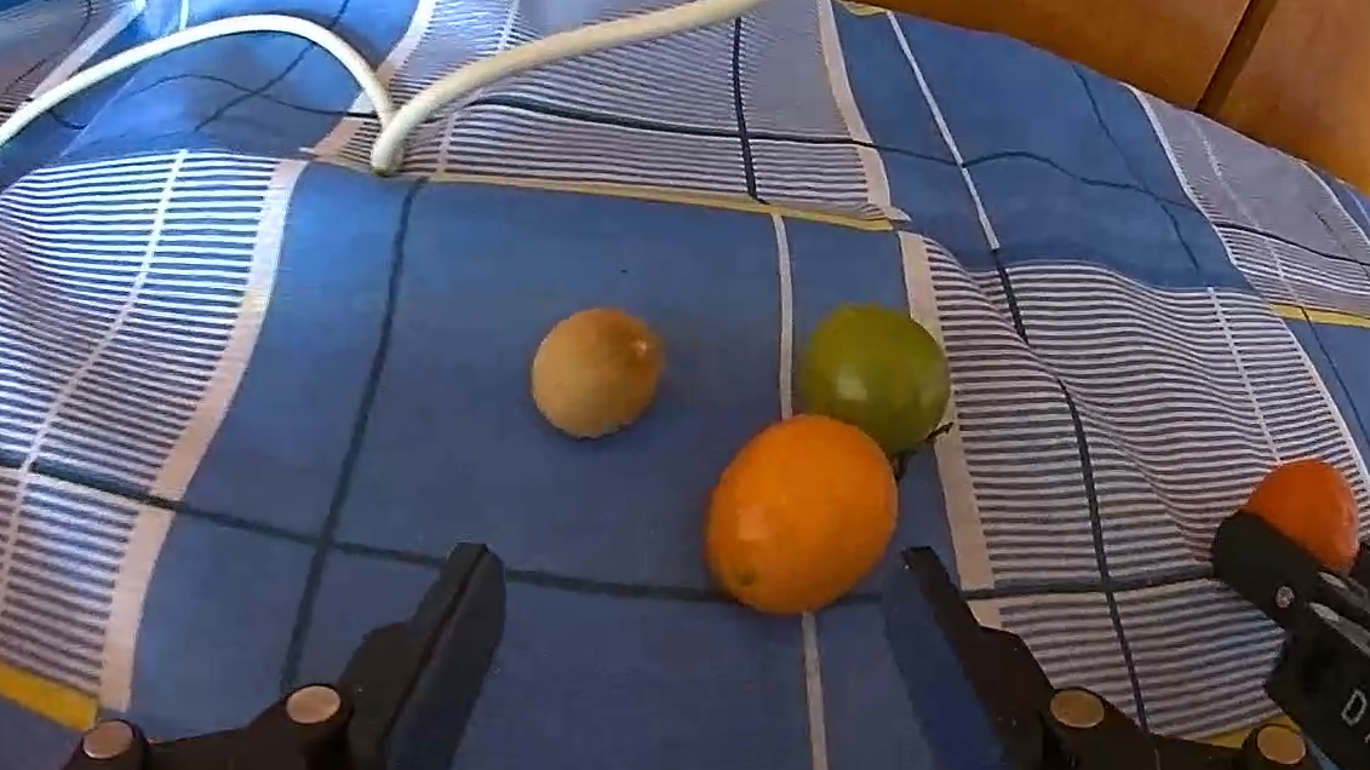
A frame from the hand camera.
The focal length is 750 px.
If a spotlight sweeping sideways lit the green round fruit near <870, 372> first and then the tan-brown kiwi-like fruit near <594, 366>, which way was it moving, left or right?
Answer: left
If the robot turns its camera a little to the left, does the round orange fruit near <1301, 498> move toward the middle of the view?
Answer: no
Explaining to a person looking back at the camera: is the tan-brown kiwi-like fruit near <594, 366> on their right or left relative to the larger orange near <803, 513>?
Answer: right
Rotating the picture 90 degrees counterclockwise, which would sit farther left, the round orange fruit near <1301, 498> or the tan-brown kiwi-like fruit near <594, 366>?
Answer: the tan-brown kiwi-like fruit
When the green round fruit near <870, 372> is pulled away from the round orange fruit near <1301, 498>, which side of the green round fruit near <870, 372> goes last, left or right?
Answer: right
